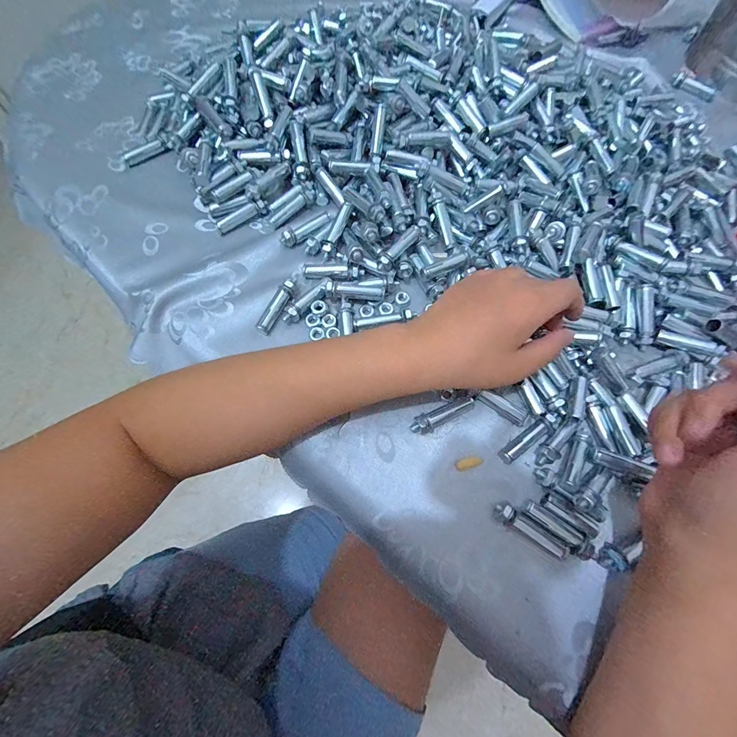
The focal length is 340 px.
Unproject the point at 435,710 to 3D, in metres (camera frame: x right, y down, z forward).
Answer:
(0.167, 0.848, 0.848)

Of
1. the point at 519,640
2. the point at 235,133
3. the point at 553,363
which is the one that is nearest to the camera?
the point at 519,640

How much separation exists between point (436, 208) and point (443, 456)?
0.730ft

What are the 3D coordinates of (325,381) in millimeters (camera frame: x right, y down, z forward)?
(-28, 9, 224)

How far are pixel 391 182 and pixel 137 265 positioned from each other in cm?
25.3

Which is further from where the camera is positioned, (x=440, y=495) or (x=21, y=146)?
(x=21, y=146)

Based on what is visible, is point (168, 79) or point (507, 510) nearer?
point (507, 510)

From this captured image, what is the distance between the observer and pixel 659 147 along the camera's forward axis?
0.373m

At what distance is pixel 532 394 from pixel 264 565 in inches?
14.38

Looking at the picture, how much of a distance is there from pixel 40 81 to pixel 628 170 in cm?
66.6

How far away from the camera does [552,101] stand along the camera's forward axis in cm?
35.9

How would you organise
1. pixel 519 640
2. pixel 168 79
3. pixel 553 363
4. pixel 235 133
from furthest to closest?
1. pixel 168 79
2. pixel 235 133
3. pixel 553 363
4. pixel 519 640

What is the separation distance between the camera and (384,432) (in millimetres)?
270

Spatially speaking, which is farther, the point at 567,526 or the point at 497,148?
the point at 497,148

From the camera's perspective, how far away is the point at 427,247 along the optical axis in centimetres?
32.7

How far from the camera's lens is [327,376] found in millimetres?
225

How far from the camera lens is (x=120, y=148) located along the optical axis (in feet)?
1.177

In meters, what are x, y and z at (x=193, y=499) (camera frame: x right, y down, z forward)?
(-0.462, 0.346, 0.902)

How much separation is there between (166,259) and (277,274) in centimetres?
10.5

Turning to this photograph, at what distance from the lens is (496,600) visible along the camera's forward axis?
234 mm

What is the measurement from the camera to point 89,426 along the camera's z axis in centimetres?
21.6

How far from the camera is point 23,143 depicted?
368mm

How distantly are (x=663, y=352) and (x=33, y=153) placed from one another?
650mm
